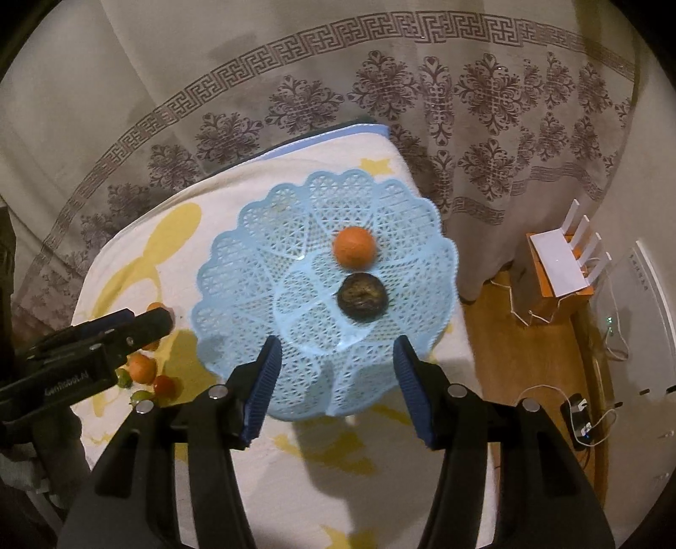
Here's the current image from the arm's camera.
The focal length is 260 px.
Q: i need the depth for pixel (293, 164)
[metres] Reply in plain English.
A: The distance from the camera to pixel (293, 164) is 0.337 m.
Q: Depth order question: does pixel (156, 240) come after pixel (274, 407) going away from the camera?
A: yep
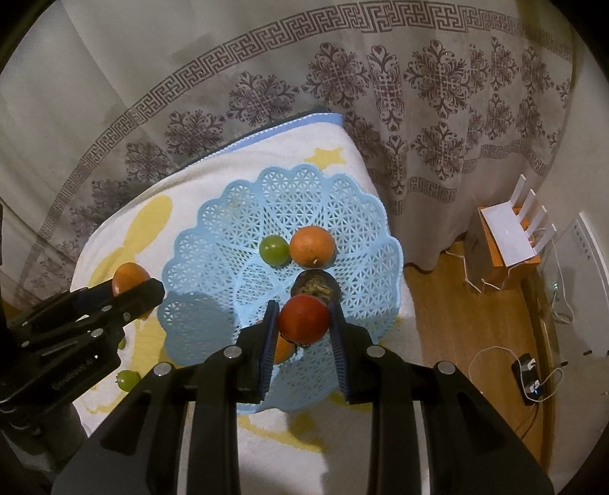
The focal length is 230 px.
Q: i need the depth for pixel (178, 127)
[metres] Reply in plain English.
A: The distance from the camera to pixel (178, 127) is 0.377 m.
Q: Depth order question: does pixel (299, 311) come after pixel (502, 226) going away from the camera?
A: nope
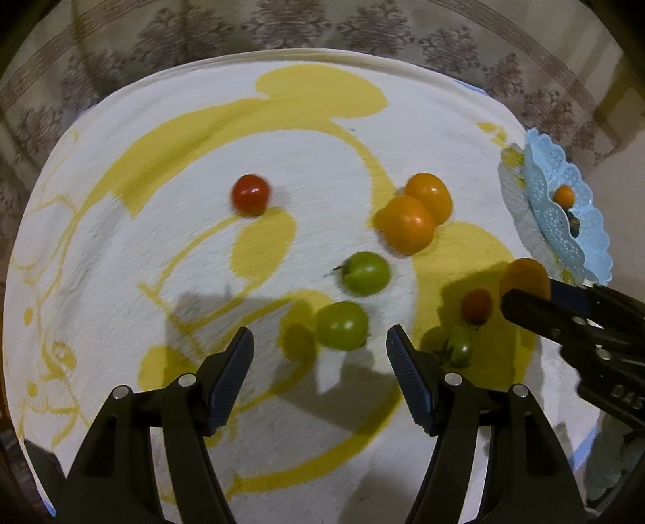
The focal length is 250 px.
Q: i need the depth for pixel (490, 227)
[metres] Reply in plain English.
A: The distance from the camera to pixel (490, 227) is 0.194 m.
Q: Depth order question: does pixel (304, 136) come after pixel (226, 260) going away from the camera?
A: yep
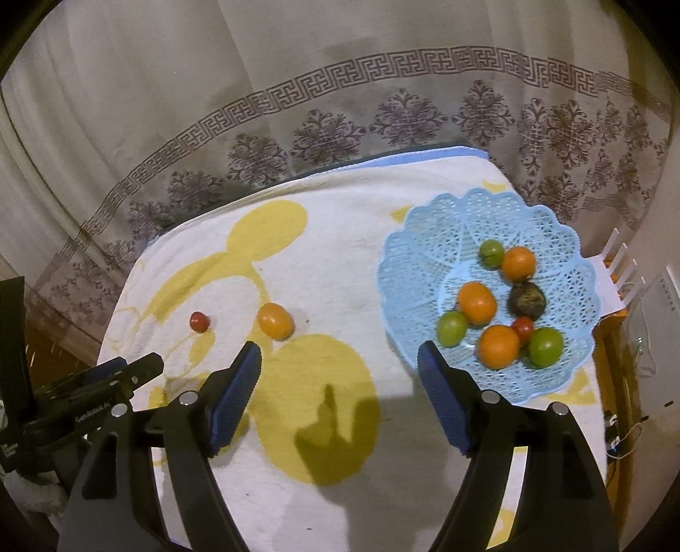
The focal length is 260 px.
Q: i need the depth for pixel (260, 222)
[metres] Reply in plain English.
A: The distance from the camera to pixel (260, 222) is 0.423 m.
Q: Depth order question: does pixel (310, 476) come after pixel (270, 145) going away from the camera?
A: nope
